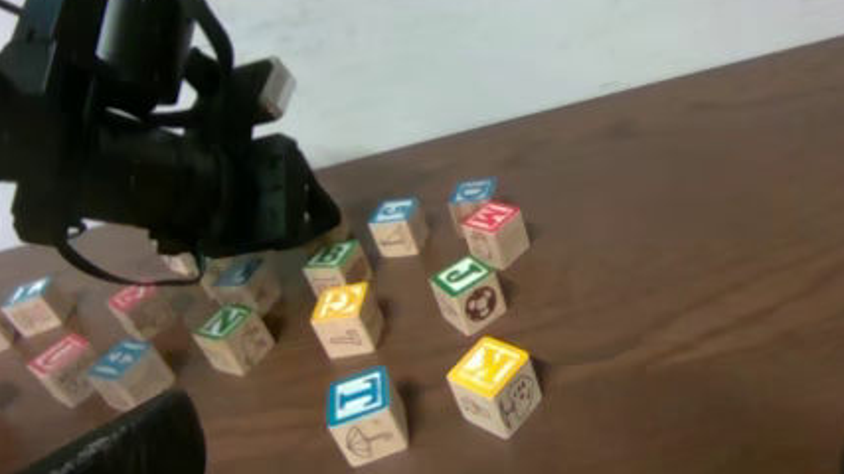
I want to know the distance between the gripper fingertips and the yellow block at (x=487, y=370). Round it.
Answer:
It's 0.21 meters.
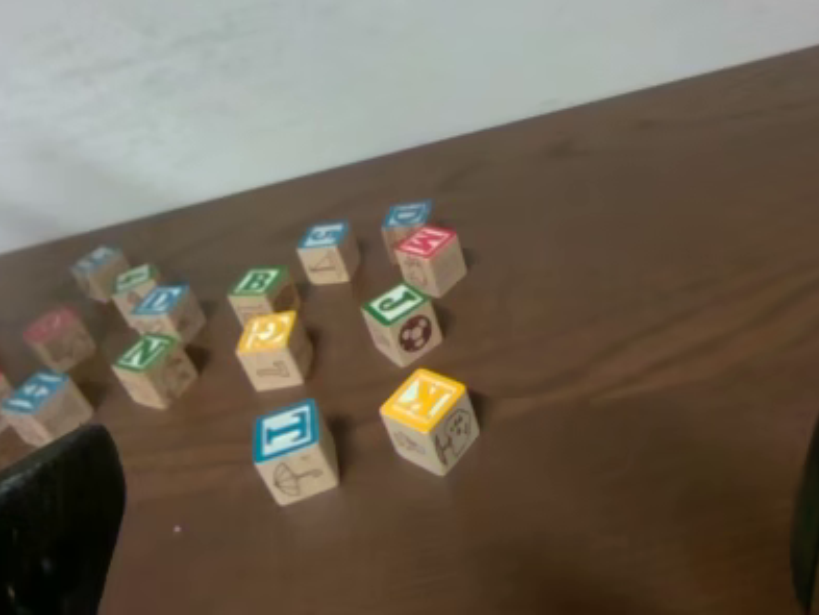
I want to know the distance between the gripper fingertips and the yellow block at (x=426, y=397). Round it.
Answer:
It's 0.21 meters.
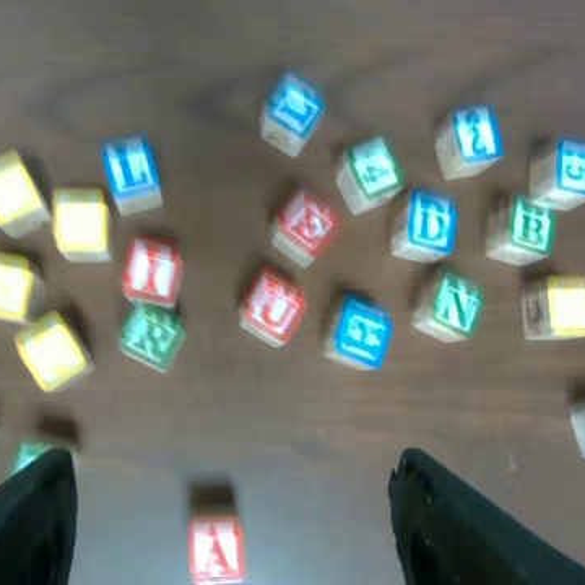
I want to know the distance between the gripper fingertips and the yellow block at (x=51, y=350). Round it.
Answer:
It's 0.24 meters.
